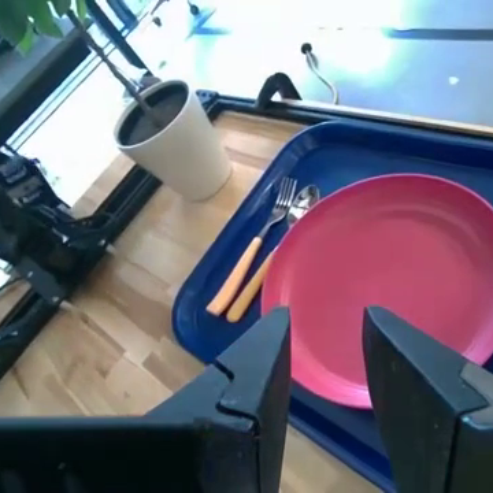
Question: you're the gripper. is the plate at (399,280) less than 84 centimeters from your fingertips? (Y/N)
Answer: Y

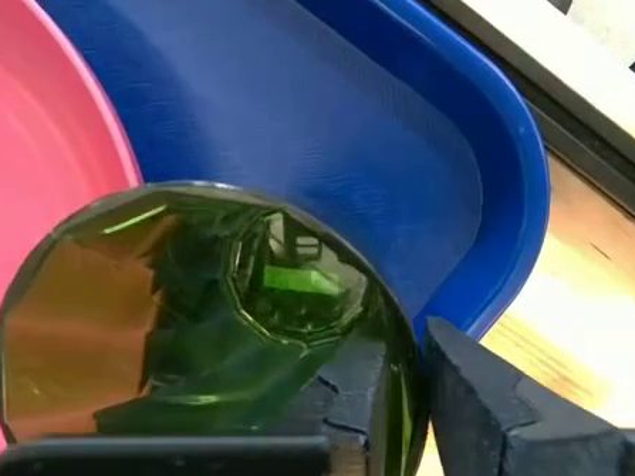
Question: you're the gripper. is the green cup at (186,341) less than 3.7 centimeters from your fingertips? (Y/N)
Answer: N

